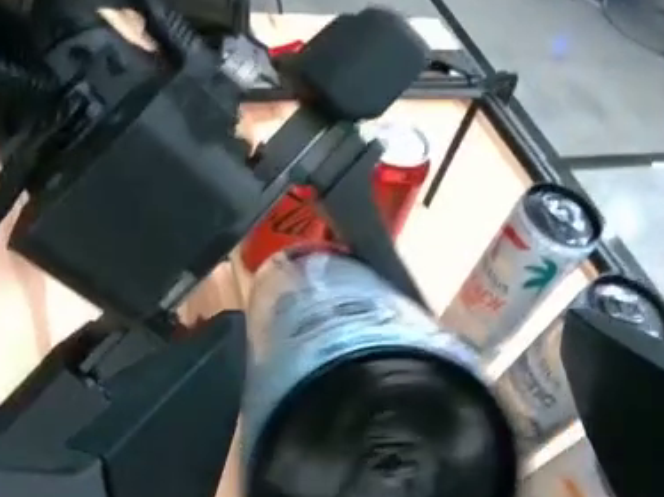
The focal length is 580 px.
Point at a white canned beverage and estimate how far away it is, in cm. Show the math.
Position in the image: (547, 238)
Edges: (491, 242), (550, 289)
Size in pixels = √((550 − 491)² + (289 − 242)²) = 75 px
True size ≈ 4.9 cm
Distance = focal length × true size / size in pixels = 580 × 4.9 / 75 = 37.9 cm
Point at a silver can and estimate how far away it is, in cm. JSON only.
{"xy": [535, 394], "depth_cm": 36.5}
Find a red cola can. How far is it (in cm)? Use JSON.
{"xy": [290, 226], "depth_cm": 40.1}
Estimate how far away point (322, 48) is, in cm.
18.3
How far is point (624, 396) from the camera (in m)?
0.087
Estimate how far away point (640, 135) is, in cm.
253.4
